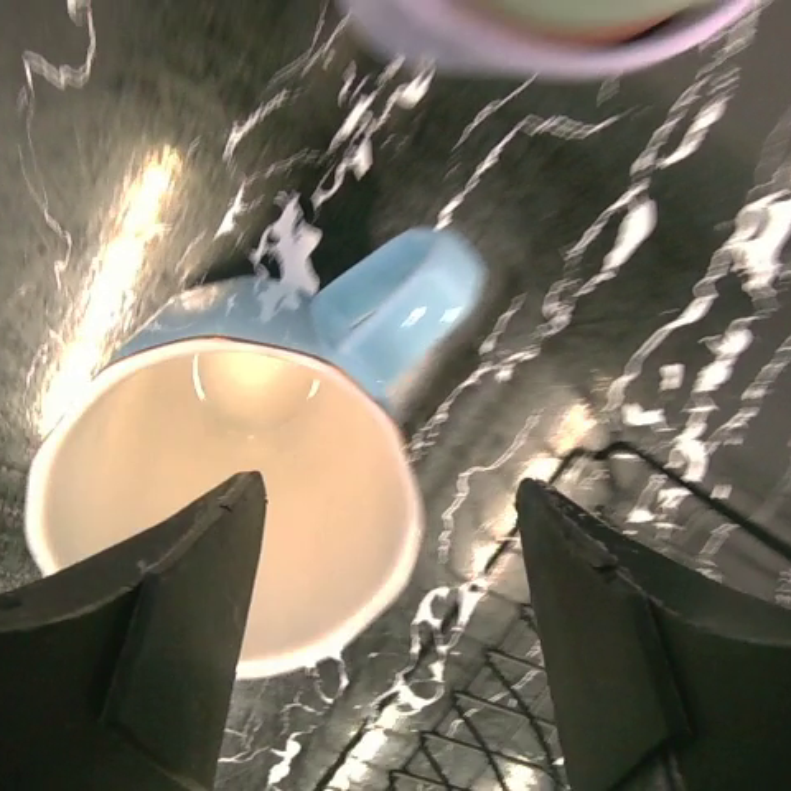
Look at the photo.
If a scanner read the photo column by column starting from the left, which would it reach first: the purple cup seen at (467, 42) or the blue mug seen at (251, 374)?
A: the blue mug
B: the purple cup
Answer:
A: the blue mug
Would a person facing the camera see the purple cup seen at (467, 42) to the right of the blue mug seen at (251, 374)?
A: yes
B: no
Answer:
B: no
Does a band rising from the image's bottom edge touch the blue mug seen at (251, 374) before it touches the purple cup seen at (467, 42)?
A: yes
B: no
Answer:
A: yes
